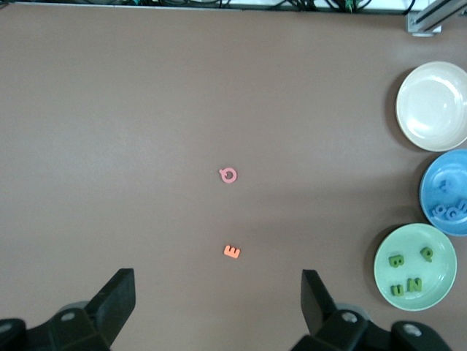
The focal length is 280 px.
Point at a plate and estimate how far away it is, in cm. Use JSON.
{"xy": [416, 261], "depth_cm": 65.6}
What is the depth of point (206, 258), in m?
0.620
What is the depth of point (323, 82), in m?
0.633
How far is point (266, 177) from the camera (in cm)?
62.7
